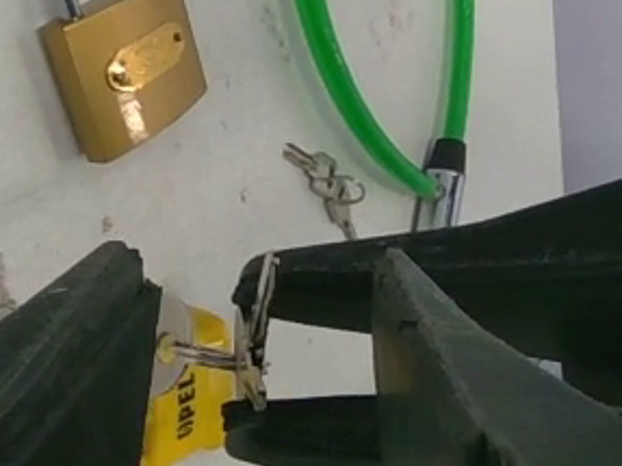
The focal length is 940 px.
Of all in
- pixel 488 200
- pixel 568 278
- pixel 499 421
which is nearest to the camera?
pixel 499 421

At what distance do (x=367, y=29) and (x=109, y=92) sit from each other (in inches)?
7.70

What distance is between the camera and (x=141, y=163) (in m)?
0.322

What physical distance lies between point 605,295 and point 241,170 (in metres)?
0.237

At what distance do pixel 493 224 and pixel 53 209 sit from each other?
0.173 metres

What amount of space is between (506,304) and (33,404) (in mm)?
92

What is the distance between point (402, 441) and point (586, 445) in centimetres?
2.9

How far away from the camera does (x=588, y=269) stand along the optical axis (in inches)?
5.92

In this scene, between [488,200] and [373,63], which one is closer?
[373,63]

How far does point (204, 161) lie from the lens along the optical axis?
0.352 m

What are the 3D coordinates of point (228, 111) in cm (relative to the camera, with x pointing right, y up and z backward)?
(-3.2, 4.7, -36.2)

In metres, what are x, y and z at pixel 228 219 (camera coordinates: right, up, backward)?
(-0.032, 0.006, -0.368)

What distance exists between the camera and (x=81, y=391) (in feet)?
0.323

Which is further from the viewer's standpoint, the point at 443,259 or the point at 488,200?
the point at 488,200

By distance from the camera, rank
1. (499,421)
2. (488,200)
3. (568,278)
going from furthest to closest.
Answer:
(488,200), (568,278), (499,421)

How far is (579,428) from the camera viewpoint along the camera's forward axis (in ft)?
0.262

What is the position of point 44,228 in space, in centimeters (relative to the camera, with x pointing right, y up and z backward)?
(-8.2, 0.2, -28.7)

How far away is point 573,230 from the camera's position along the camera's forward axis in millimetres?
152

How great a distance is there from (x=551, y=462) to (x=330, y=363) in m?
0.378

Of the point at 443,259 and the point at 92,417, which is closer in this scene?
the point at 92,417

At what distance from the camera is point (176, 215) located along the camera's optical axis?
340 mm

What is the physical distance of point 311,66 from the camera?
40.9cm

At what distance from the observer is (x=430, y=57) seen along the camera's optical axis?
514mm
